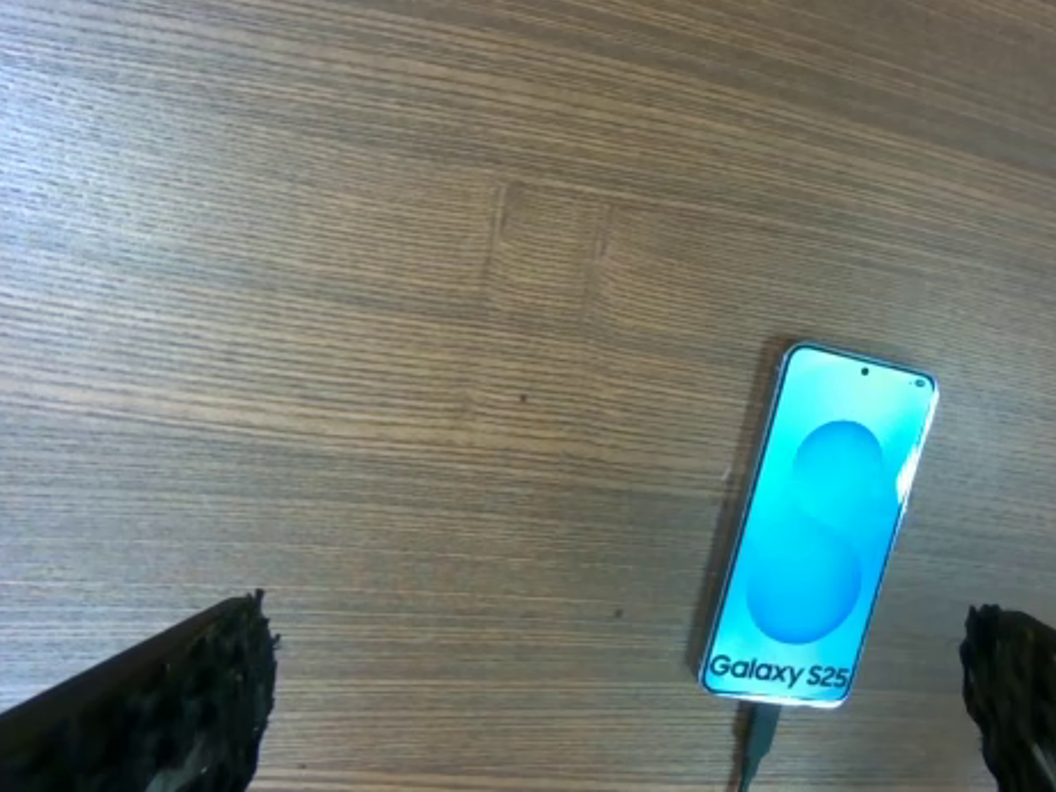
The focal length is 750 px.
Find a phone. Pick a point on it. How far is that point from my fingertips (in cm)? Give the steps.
Where the fingertips would meet: at (625, 645), depth ≈ 9.5 cm
Phone: at (853, 406), depth ≈ 29.4 cm
Forward = object depth − fingertip depth = 29.4 − 9.5 = 19.9 cm
Right of the fingertips ≈ 8.8 cm
Down from the fingertips ≈ -2.4 cm
Distance = √(forward² + right² + down²) = √(19.9² + 8.8² + (-2.4)²) = 21.9 cm
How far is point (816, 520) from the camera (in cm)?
29.9
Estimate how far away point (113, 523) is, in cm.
23.9
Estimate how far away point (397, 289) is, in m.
0.25
